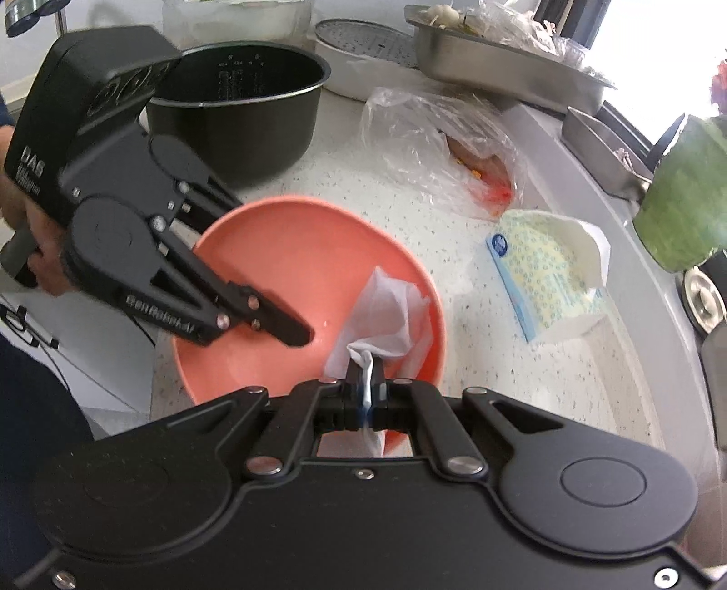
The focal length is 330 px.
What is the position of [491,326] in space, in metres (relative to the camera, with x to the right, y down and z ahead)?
(0.117, 0.039, 0.297)

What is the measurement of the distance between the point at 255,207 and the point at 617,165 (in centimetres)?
35.6

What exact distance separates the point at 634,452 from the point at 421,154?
0.379m

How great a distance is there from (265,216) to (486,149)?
1.083ft

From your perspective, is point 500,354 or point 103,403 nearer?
point 500,354

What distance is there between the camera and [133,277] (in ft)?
0.360

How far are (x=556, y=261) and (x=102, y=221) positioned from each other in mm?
337

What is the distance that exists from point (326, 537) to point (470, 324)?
273mm

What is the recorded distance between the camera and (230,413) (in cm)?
7.3

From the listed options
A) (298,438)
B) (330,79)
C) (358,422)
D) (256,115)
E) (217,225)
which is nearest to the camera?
(298,438)

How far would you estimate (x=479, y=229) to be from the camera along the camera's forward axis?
1.222 feet

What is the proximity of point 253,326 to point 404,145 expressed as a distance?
0.947ft

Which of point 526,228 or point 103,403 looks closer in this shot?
point 526,228

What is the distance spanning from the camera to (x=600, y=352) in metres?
0.291

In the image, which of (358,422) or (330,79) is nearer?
(358,422)

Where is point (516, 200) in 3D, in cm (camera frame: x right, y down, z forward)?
(18.6, -10.3, 37.9)

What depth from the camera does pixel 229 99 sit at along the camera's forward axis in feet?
1.282

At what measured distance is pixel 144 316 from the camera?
0.387 ft

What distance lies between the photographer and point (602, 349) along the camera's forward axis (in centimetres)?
28.9

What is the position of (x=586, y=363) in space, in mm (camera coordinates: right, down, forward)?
(233, 83, 295)

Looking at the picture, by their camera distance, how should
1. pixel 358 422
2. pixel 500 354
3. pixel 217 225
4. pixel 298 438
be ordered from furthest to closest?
pixel 500 354
pixel 217 225
pixel 358 422
pixel 298 438

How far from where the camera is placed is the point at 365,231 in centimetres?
17.4

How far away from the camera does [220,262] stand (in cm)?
17.3
